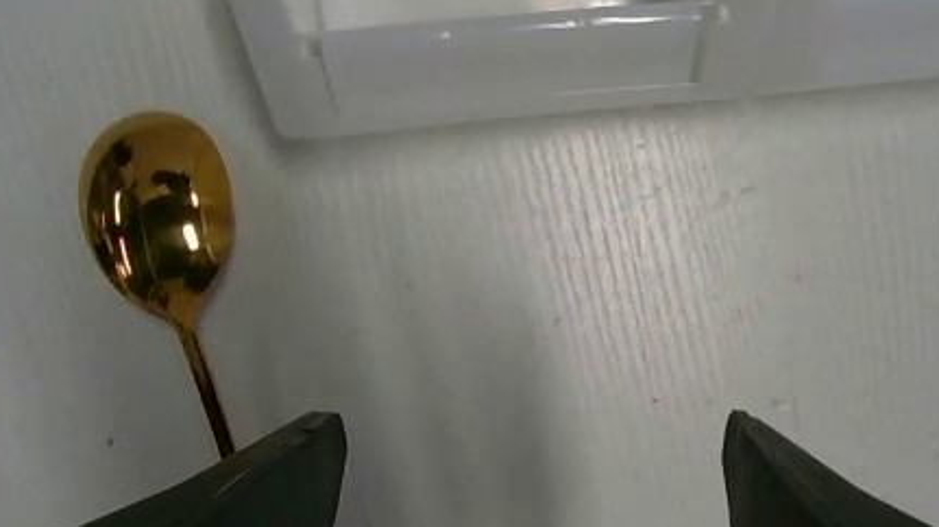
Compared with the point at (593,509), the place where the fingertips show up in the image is higher.
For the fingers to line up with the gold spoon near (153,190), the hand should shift 0.103 meters left.
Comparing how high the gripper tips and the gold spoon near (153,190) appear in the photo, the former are lower.
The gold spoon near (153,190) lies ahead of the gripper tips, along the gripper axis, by 0.088 meters.
